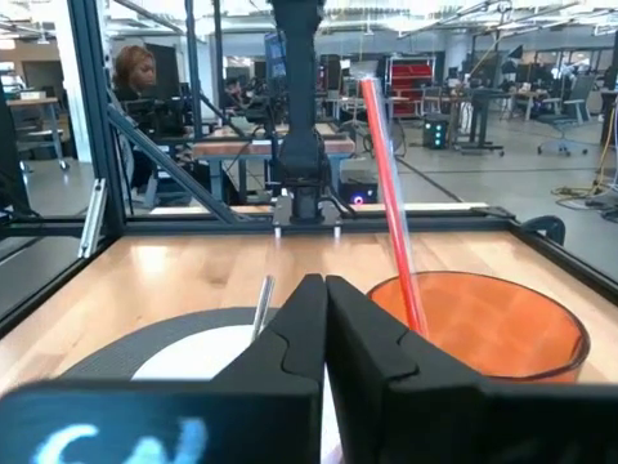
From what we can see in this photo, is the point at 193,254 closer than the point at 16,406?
No

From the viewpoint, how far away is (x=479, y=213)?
707mm

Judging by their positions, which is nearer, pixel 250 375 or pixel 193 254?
pixel 250 375

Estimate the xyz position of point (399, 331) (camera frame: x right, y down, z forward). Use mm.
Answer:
(16, 18, 76)

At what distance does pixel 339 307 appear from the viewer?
0.087 m

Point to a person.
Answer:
(138, 79)

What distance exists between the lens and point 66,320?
43.4cm

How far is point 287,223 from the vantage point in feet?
2.255

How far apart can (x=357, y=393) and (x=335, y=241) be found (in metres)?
0.562

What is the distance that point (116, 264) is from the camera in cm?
57.4

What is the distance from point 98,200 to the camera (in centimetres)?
60.8

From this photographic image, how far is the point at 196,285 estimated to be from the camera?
1.669 ft

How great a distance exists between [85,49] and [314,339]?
63.2 centimetres

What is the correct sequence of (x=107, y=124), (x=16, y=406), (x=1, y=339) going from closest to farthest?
(x=16, y=406)
(x=1, y=339)
(x=107, y=124)

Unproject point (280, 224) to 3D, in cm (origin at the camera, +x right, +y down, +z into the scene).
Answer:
(-4.8, -1.2, 68.1)

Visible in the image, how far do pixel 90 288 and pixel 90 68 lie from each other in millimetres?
305

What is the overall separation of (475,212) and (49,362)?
63.6cm

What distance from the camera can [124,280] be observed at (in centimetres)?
52.8
